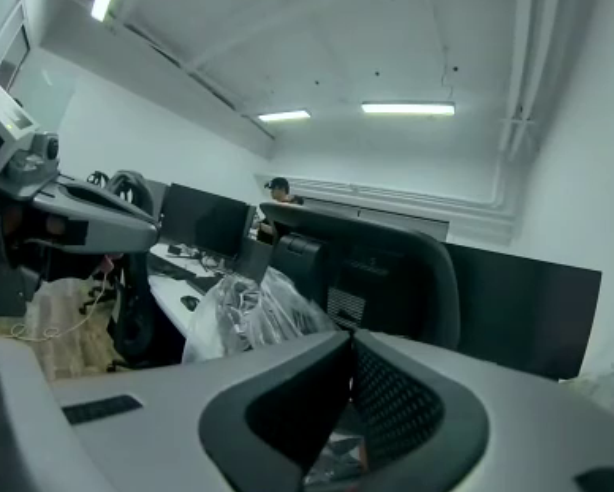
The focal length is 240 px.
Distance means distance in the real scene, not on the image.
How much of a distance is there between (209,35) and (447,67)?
127.85 inches

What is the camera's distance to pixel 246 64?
313.9 cm

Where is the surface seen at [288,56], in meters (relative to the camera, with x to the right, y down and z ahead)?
(-0.361, -2.566, 2.728)

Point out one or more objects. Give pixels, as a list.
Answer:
- headrest (366, 264)

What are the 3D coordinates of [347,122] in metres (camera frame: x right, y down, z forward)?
(0.677, -2.252, 3.966)

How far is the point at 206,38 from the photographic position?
8.881ft

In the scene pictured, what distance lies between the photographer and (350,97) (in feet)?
10.753

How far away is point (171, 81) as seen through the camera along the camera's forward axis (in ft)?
11.260

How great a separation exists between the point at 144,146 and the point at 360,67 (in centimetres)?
349.4

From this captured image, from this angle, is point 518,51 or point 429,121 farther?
point 429,121

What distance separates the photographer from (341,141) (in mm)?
4066

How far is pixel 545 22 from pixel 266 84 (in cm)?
391.8

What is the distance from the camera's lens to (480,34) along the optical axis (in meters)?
1.347

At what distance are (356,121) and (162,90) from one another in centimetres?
343.0

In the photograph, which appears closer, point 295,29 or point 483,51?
point 483,51

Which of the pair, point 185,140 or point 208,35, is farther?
point 185,140

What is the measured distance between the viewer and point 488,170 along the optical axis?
101.79 inches

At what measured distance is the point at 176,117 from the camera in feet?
12.068
